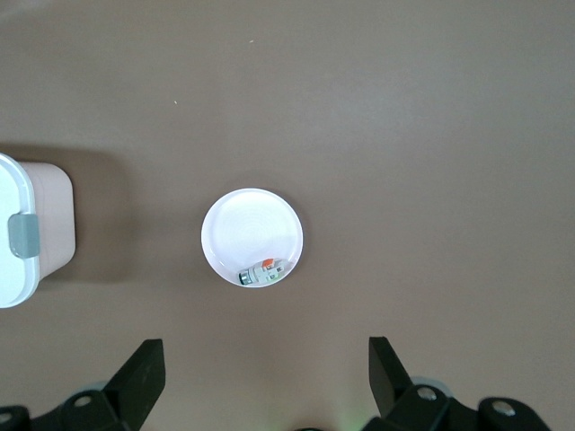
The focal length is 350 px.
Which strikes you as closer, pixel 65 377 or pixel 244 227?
pixel 244 227

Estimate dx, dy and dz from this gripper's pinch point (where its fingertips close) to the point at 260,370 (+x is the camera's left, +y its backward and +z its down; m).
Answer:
(0.046, -0.528, 0.247)

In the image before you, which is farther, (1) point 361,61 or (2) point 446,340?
(2) point 446,340

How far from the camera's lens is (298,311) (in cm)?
66.5

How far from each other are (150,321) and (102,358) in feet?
0.447

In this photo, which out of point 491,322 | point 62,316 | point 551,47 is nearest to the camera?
point 551,47

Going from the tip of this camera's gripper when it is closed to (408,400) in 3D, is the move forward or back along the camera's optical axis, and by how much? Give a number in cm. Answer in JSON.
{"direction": "back", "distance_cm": 6.2}

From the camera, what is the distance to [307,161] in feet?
2.017

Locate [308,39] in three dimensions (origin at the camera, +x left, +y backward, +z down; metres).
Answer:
(-0.032, -0.579, -0.298)

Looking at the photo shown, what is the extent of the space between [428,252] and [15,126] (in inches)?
31.02

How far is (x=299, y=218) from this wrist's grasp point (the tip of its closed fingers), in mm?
474

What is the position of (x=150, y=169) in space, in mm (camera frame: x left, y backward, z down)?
(253, -632, -87)

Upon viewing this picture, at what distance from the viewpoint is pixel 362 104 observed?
23.36 inches

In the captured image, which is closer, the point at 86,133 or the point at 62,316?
the point at 86,133

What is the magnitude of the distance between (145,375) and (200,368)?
632 millimetres

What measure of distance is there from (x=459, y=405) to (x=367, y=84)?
22.20 inches

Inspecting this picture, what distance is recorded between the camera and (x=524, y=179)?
1.973 feet

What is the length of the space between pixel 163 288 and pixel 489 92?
68.4cm

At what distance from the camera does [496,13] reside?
0.558 m

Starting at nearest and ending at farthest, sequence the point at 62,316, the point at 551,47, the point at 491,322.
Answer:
the point at 551,47
the point at 491,322
the point at 62,316

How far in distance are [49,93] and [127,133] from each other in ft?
0.504

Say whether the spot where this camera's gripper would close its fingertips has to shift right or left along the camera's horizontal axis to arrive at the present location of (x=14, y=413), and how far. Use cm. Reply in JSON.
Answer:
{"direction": "left", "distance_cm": 6.6}

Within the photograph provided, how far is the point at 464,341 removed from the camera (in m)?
0.660

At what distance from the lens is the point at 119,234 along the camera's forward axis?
657 mm

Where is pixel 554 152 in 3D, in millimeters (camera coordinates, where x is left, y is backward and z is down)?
(-456, -591, -111)

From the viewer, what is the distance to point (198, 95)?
1.982ft

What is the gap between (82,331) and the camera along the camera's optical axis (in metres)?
0.697
